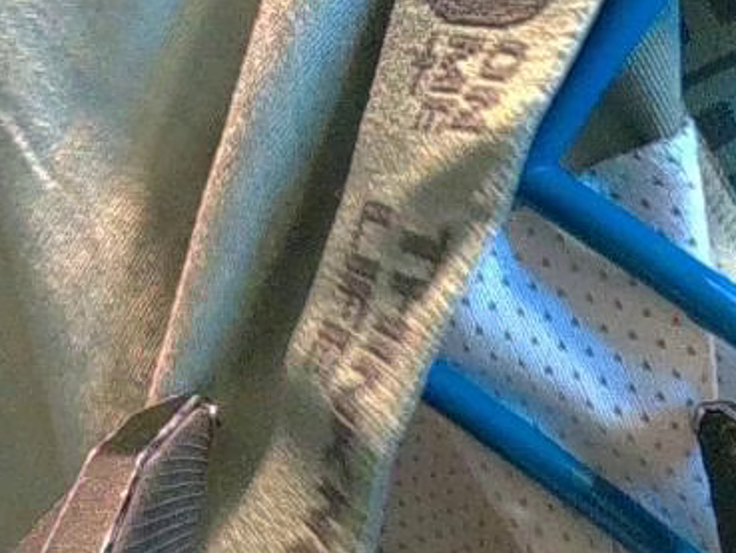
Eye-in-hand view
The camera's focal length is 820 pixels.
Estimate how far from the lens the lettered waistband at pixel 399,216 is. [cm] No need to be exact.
~10cm

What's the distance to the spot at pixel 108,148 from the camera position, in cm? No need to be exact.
~12cm

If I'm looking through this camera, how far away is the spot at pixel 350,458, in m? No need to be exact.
~0.10m

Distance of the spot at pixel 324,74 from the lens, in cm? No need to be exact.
~11cm

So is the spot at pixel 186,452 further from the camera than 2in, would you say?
yes

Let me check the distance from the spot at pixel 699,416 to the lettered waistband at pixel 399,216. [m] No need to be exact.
~0.05m

